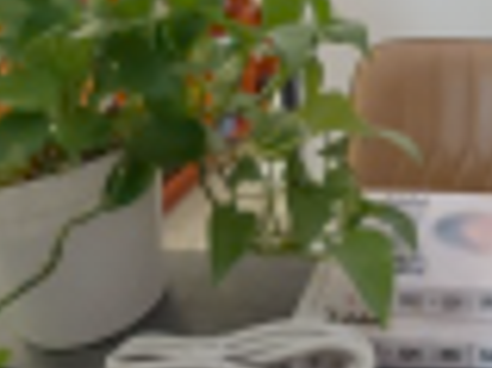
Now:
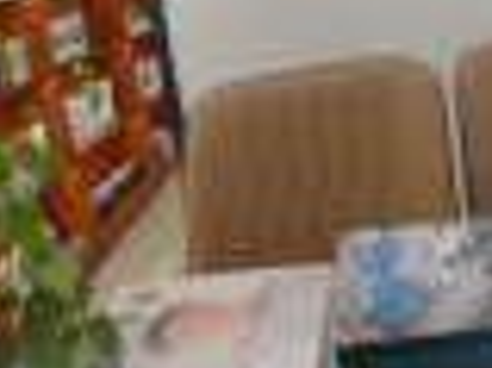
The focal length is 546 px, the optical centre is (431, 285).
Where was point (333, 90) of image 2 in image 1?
out of view
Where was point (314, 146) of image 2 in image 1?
out of view
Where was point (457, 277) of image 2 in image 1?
out of view
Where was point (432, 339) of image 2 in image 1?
out of view
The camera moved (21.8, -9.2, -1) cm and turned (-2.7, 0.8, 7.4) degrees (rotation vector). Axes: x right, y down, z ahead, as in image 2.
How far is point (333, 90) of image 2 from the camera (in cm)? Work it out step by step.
In image 1: out of view, so can't triangulate
Depth by eye ≈ 75.3 cm
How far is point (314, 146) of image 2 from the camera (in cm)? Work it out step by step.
In image 1: out of view, so can't triangulate
Depth by eye ≈ 77.9 cm
